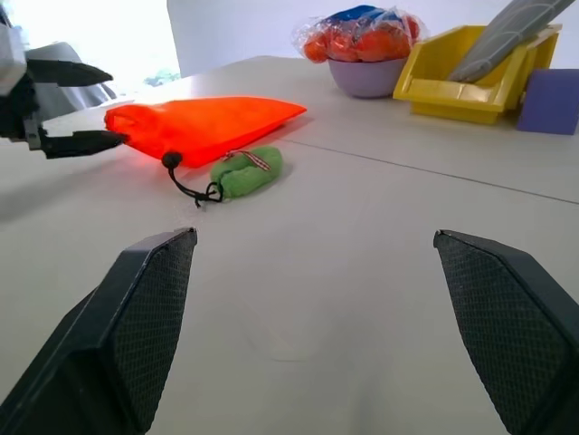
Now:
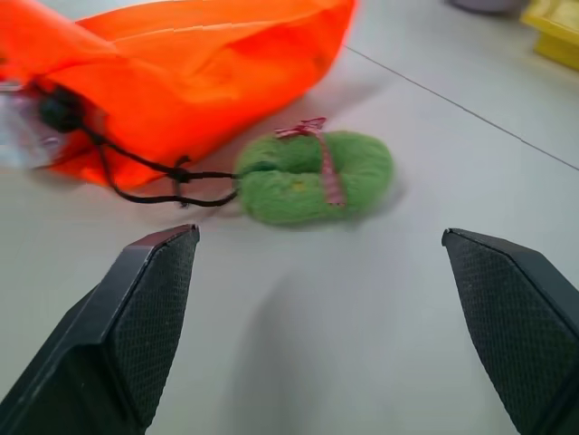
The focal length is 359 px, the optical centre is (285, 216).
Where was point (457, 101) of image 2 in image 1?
[357, 155]
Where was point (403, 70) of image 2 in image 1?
[320, 145]
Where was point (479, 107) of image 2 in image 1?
[373, 155]
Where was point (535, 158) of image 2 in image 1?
[409, 175]
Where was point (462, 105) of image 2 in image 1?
[361, 156]
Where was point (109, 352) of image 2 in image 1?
on the gripper
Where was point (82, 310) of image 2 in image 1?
on the gripper
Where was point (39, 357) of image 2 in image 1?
on the gripper
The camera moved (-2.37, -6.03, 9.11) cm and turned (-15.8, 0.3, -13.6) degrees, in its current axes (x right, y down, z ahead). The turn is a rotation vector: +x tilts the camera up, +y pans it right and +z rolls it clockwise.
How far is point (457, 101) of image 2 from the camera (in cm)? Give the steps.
Same point in image 1: (357, 155)
Lens distortion: small
Corrected for the turn = (357, 155) rotated by (15.8, -0.3, 13.6) degrees = (387, 67)
Shift in x = 387 - 457 = -70 px
Pixels from centre = 387 - 285 = 102 px
Depth = (focal length * move right - pixels from centre * move ahead) / shift = (359 * (-2.37) - 102 * 9.11) / (-70) = (-850.83 - 929.22) / (-70) = -1780.05 / (-70) = 25.4 cm
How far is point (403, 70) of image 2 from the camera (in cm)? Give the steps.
Same point in image 1: (320, 145)
Lens distortion: small
Corrected for the turn = (320, 145) rotated by (15.8, -0.3, 13.6) degrees = (351, 46)
Shift in x = 351 - 403 = -52 px
Pixels from centre = 351 - 285 = 66 px
Depth = (focal length * move right - pixels from centre * move ahead) / shift = (359 * (-2.37) - 66 * 9.11) / (-52) = (-850.83 - 601.26) / (-52) = -1452.09 / (-52) = 27.9 cm
